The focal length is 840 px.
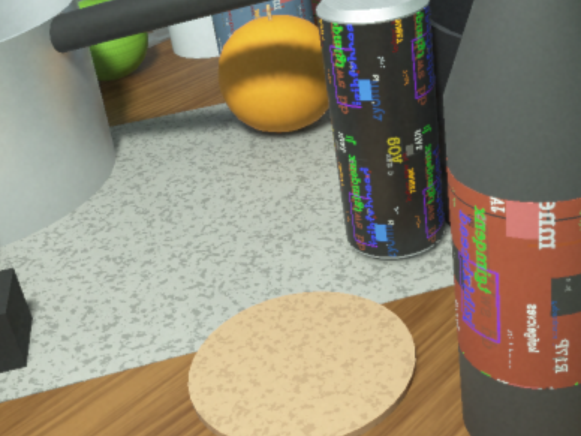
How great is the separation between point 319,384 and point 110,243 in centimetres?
18.6

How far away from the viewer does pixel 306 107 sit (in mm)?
554

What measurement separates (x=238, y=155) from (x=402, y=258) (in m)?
0.176

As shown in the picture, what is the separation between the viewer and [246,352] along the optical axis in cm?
38.5

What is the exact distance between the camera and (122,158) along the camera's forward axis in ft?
1.939

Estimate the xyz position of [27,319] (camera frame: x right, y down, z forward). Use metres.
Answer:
(-0.130, 0.050, 0.430)

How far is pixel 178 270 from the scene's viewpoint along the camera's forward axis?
0.459 metres

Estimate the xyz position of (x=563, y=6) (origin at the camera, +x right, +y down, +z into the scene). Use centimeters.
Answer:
(7.6, -5.9, 23.0)

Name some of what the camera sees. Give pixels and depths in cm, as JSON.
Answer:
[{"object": "can", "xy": [384, 116], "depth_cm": 39.0}, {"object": "coaster", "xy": [301, 372], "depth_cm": 36.8}]

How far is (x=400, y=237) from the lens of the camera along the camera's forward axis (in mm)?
424

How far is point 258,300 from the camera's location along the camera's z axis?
1.394ft

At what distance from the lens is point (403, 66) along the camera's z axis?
379 mm

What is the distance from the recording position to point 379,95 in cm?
38.4
